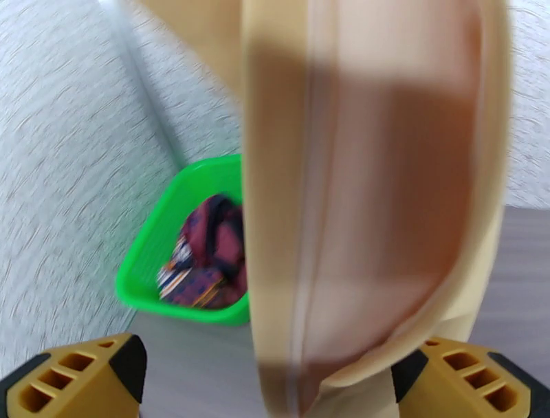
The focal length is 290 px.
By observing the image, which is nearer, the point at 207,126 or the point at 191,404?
the point at 191,404

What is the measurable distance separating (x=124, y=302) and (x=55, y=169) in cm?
26.3

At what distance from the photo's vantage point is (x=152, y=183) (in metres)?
0.619

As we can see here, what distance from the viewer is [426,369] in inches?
2.64

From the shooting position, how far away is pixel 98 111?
0.464 metres

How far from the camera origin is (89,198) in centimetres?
46.5

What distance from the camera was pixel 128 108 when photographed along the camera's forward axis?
21.02 inches

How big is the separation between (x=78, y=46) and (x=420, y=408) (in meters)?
0.658

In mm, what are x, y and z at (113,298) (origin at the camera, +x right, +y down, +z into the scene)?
(-333, 179, 511)

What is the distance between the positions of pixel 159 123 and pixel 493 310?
0.763 metres

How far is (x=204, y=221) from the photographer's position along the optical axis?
41.7cm

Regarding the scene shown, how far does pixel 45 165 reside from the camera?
369mm

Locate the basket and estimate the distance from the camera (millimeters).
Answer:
(148, 254), 494 millimeters

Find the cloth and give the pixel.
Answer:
(384, 206)

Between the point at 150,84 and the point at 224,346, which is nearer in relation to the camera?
the point at 224,346

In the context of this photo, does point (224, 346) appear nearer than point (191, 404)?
No

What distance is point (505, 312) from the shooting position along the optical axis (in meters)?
0.308

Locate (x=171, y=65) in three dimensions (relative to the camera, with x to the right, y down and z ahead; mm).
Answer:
(-213, -307, 520)

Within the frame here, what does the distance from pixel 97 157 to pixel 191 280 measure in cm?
31.5
